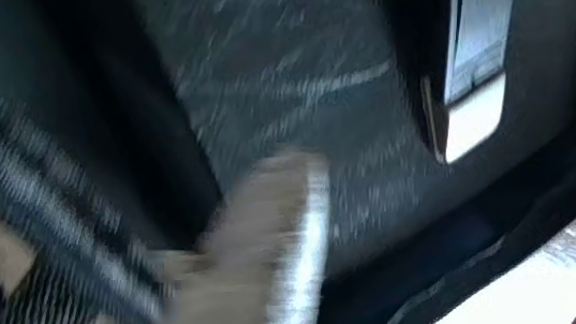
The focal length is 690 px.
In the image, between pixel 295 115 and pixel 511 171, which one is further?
pixel 511 171

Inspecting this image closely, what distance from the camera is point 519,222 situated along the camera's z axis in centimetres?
24.2

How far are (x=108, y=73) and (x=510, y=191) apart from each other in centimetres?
14.9

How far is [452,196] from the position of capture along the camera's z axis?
9.35 inches

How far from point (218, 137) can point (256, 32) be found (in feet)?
0.086

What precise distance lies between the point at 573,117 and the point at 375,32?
0.123m

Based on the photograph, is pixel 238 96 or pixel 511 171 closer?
pixel 238 96

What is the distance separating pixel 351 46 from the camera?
18.0 cm

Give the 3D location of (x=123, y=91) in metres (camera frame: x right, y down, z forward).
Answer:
(-0.035, -0.015, 0.165)

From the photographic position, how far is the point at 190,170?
177mm

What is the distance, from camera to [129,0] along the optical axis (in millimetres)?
144

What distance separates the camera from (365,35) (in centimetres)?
18.1

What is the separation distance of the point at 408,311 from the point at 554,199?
74 millimetres

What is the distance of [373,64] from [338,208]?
0.150 ft

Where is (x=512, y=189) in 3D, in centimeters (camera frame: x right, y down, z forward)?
(8.3, 1.0, 24.8)

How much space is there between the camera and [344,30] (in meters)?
0.176

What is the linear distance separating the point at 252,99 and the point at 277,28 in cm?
1.8

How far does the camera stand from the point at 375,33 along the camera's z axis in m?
0.183

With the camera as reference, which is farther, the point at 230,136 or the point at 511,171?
the point at 511,171

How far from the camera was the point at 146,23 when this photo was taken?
14.6cm

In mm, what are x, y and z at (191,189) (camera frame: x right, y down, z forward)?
(-24, 7, 184)
